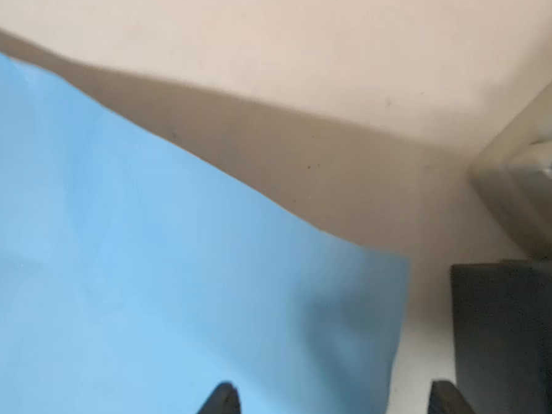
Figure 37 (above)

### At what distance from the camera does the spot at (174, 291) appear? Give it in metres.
~0.185 m

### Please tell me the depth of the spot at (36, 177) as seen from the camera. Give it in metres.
~0.194 m

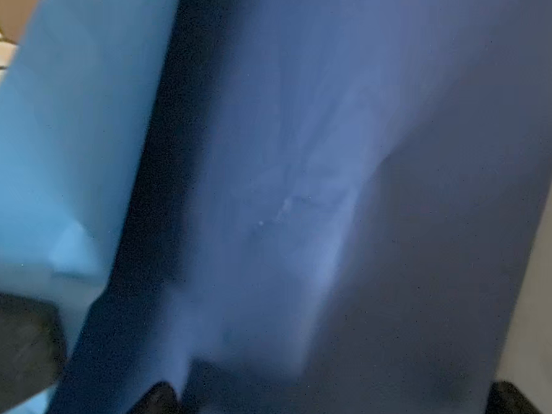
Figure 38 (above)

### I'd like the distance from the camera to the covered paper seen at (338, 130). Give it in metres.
~0.070 m

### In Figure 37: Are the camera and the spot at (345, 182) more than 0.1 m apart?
yes

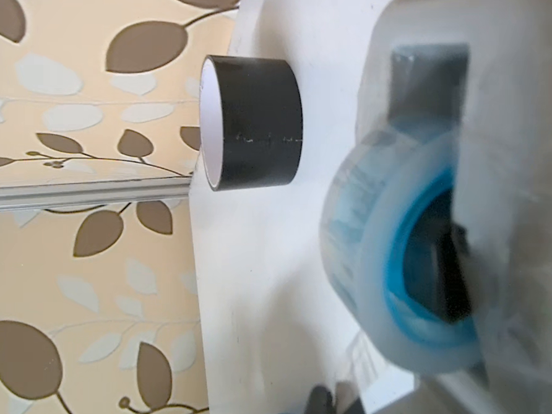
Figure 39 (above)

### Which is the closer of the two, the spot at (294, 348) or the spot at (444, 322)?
the spot at (444, 322)

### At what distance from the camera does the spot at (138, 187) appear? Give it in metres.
~0.869 m

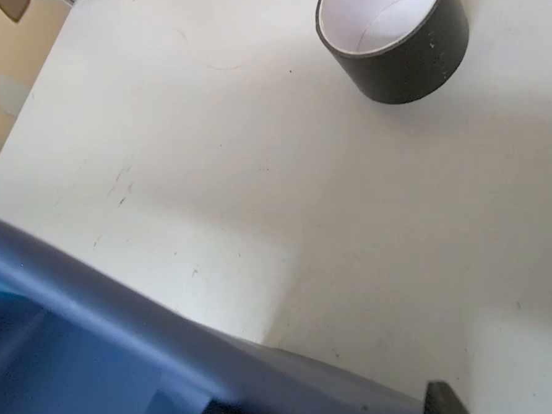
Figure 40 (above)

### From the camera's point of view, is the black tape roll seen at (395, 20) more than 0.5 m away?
no

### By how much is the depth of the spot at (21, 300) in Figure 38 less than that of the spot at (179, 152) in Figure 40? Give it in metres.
0.285 m

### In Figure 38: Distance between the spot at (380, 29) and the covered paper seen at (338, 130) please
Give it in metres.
~0.017 m

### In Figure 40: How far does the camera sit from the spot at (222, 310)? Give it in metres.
~0.291 m

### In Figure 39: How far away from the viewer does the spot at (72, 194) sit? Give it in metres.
~0.838 m

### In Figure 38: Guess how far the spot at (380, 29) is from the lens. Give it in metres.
~0.065 m

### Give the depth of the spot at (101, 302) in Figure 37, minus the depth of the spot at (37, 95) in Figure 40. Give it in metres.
-0.425 m

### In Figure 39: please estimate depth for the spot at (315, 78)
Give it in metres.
~0.234 m

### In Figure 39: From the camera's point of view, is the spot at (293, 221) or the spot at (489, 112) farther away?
the spot at (293, 221)

